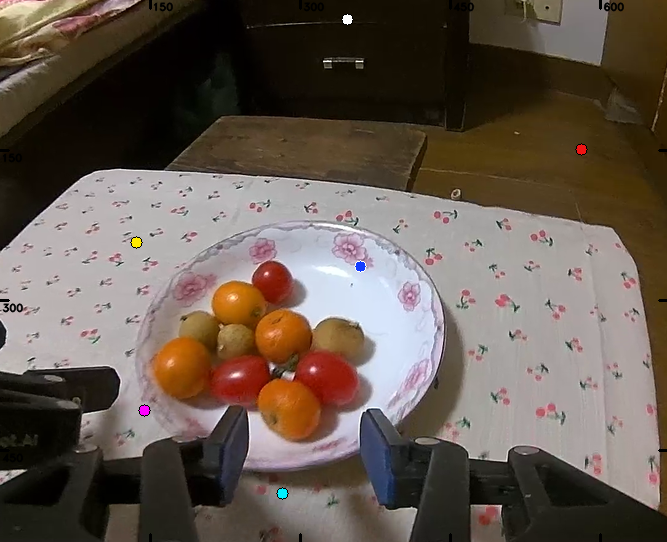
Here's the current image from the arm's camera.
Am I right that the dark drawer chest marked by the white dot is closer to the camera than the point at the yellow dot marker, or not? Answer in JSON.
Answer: {"answer": false}
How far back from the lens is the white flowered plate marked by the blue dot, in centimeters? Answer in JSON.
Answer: {"answer_cm": 31.8}
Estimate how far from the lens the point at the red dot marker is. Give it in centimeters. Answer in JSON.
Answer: {"answer_cm": 99.7}
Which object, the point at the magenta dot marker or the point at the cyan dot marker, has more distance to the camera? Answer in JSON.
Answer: {"answer": "point at the magenta dot marker"}
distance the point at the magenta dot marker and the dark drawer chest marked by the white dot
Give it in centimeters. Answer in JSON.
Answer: {"answer_cm": 91.8}
